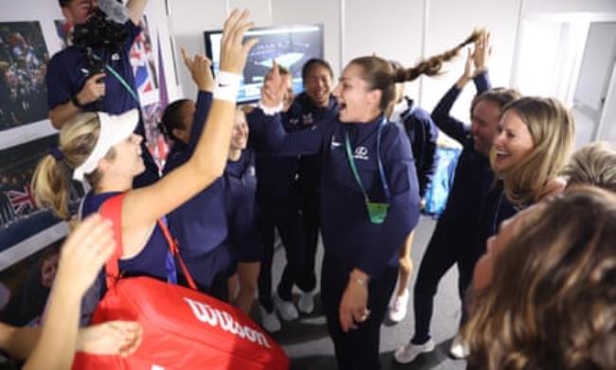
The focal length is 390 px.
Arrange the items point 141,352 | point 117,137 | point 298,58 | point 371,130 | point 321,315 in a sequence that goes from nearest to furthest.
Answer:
1. point 141,352
2. point 117,137
3. point 371,130
4. point 321,315
5. point 298,58

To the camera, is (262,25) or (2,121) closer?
(2,121)

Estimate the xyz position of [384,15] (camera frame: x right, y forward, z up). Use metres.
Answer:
(0.84, 4.29, 1.87)

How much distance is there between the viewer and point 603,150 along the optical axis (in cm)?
119

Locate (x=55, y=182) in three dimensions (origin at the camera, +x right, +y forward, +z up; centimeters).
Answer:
(-82, 126, 1)

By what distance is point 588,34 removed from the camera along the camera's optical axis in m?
5.23

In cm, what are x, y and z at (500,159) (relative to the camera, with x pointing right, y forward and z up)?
(77, 155, 10)

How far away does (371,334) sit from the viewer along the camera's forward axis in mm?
1636

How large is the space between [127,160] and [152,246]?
11.0 inches

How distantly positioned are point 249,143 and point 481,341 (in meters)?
1.48

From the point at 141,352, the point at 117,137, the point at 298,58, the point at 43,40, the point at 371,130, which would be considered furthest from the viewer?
the point at 298,58

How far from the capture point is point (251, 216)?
2.01 metres

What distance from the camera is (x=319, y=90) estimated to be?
2639 mm

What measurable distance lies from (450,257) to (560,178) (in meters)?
0.81

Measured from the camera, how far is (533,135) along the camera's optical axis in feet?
4.68

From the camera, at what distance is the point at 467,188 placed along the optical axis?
189cm

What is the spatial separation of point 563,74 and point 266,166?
405 centimetres

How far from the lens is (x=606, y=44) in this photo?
522 cm

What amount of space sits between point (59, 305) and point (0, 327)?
0.57 metres

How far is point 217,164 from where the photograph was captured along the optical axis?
98 cm

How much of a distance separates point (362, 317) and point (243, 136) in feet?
3.26

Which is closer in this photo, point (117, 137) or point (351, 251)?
point (117, 137)

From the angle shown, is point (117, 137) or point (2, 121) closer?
point (117, 137)
